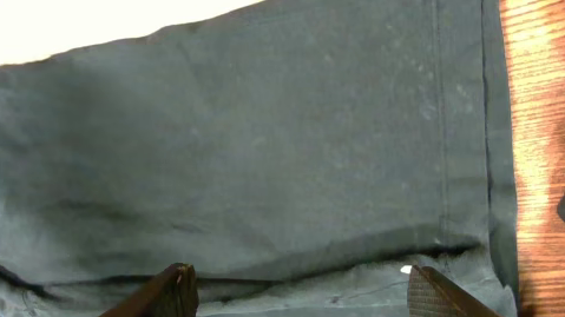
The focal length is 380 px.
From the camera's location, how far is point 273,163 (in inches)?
9.54

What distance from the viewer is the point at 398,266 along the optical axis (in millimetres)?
229

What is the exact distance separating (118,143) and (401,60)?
20.6cm

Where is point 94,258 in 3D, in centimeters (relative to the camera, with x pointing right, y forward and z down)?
(-15.4, 32.6, 8.2)

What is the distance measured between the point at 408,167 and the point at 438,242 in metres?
0.047

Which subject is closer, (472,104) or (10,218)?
(472,104)

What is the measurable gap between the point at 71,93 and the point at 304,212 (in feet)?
0.640

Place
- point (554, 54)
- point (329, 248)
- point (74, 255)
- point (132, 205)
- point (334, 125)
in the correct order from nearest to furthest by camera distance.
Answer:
1. point (554, 54)
2. point (334, 125)
3. point (329, 248)
4. point (132, 205)
5. point (74, 255)

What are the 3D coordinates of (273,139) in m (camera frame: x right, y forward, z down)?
(-0.005, 0.238, -0.012)

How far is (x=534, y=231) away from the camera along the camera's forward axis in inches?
7.73

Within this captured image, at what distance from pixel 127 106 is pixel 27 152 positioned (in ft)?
0.383

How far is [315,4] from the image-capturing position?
207 mm

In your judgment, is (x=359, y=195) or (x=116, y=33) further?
(x=116, y=33)

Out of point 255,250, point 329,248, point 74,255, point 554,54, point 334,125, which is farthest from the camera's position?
point 74,255

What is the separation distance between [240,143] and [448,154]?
126 mm

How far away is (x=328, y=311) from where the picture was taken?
10.09 inches

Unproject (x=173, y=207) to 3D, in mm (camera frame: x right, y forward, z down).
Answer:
(-77, 281, 35)

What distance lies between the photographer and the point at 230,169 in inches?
10.03

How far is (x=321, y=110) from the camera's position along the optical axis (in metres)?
0.222

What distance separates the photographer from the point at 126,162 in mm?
286

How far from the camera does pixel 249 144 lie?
245 mm

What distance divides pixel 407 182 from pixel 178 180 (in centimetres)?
15.5
